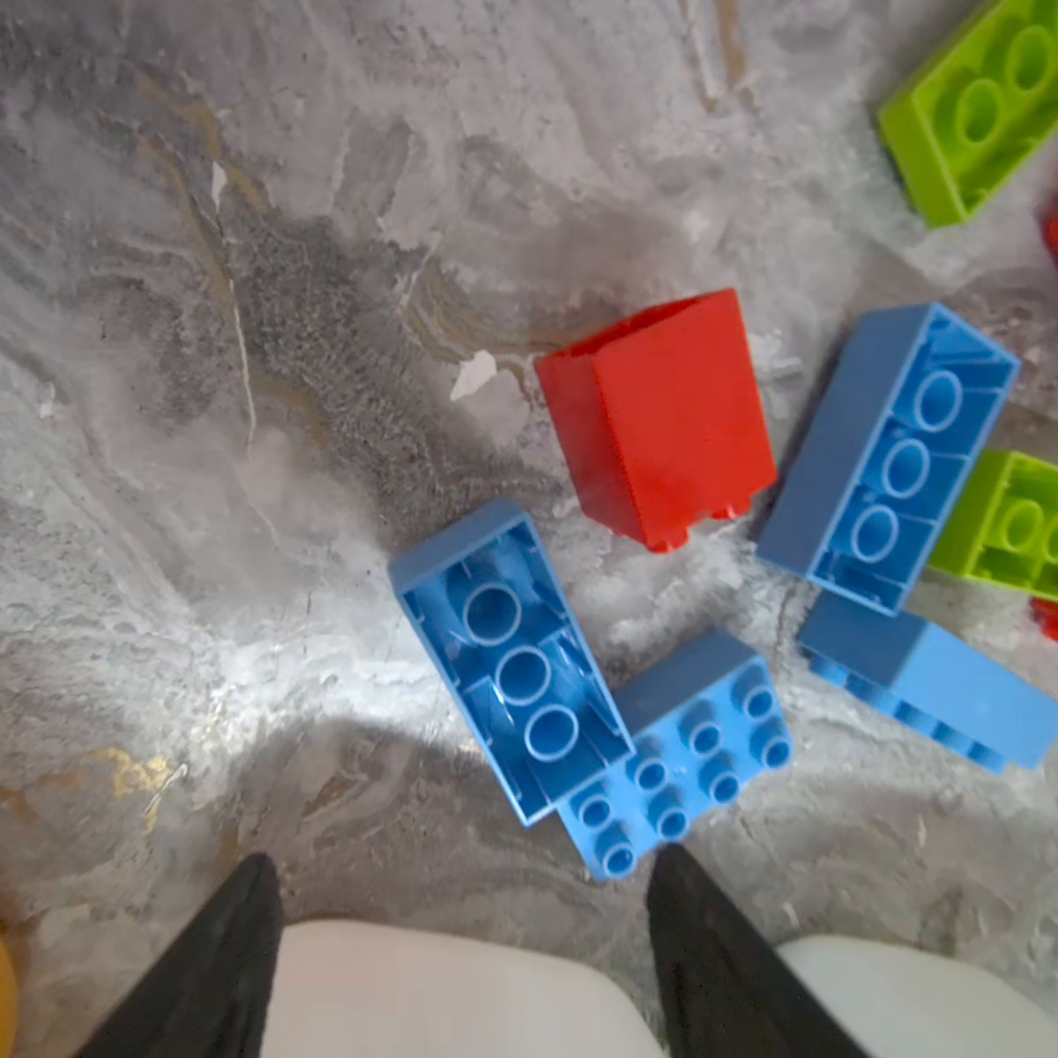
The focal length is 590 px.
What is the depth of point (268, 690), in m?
0.142
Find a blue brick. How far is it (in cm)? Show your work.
Position in the image: (476, 585)
Opposite edges: (455, 694), (577, 626)
Apparent size = √((577 − 455)² + (694 − 626)²) = 140 px
True size ≈ 3.1 cm
Distance from the camera = focal length × true size ÷ apparent size = 590 × 3.1 ÷ 140 = 13.1 cm
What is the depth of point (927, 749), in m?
0.199
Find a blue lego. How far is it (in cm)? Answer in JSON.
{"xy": [917, 391], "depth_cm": 13.9}
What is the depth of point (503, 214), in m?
0.129
